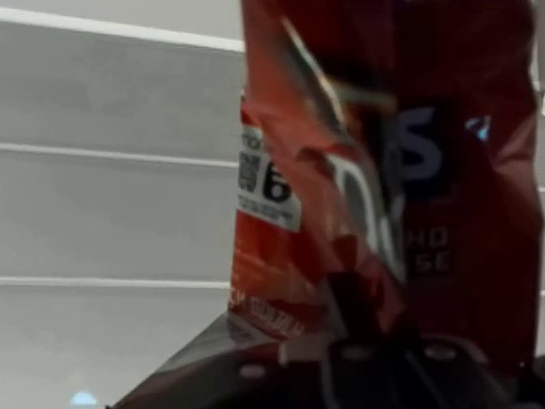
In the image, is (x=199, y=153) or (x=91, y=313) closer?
(x=91, y=313)

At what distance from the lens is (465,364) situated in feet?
0.410

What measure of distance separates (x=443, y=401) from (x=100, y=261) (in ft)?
1.616

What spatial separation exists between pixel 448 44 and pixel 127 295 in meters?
0.477

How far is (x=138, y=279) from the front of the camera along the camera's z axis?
1.927ft

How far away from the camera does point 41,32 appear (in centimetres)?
58.2

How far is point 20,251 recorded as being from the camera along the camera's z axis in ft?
1.806

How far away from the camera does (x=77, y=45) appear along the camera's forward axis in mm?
593

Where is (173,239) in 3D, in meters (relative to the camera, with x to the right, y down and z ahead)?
(-0.083, 0.030, 0.605)

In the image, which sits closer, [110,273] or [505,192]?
[505,192]

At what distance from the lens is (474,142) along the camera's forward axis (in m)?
0.142

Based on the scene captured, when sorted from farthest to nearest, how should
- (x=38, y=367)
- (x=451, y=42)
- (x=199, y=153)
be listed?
(x=199, y=153) > (x=38, y=367) > (x=451, y=42)

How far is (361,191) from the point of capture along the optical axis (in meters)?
0.134

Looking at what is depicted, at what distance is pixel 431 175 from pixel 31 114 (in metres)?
0.487

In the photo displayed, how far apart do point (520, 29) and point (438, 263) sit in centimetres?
4.6

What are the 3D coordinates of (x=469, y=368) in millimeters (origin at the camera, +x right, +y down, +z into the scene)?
(33, 27, 123)

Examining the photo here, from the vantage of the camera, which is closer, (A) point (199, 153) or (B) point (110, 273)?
(B) point (110, 273)

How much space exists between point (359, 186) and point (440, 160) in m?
0.018

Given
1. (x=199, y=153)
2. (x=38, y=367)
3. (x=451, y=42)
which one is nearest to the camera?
(x=451, y=42)

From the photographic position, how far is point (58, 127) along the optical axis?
22.69 inches

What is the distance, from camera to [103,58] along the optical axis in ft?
1.968

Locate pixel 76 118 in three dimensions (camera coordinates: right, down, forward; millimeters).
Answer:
(-159, -69, 583)
